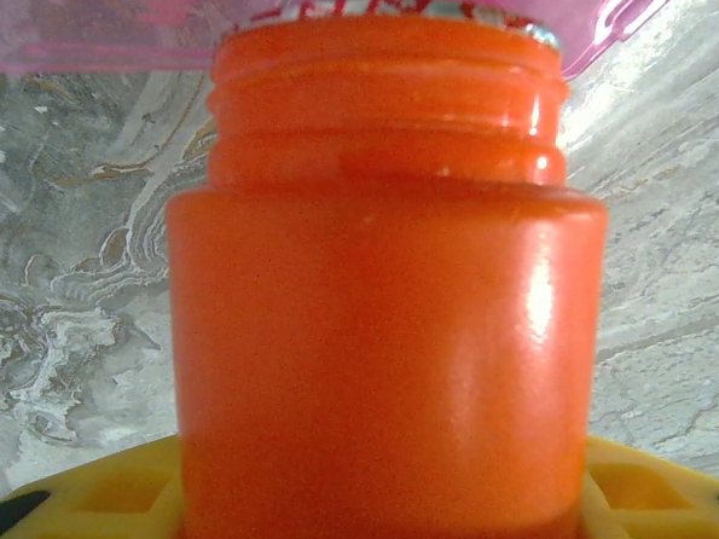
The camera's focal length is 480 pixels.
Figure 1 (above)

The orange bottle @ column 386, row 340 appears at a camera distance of 0.051 m.
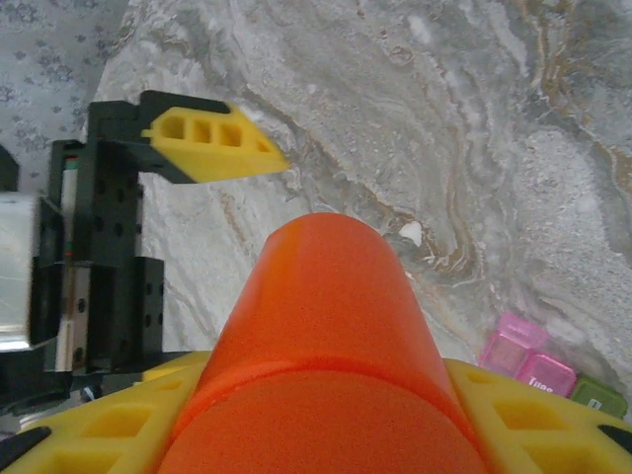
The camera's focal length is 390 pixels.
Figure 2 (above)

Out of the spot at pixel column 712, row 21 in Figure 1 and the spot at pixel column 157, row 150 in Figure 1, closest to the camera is the spot at pixel column 712, row 21 in Figure 1.
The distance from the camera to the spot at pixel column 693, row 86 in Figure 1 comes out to 0.091 m.
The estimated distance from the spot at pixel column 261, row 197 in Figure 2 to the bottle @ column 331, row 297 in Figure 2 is 0.346 m.
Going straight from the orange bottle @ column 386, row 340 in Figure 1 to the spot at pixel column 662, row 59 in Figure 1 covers 0.082 m.
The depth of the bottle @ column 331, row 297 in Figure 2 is 0.080 m.
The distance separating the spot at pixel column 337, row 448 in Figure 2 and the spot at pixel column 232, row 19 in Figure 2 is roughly 0.498 m.
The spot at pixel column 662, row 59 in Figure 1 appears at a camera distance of 0.088 m.
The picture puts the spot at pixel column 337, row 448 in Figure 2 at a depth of 0.050 m.
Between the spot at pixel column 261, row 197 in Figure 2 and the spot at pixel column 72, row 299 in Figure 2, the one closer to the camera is the spot at pixel column 72, row 299 in Figure 2.
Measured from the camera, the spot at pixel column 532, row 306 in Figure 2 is 0.287 m away.
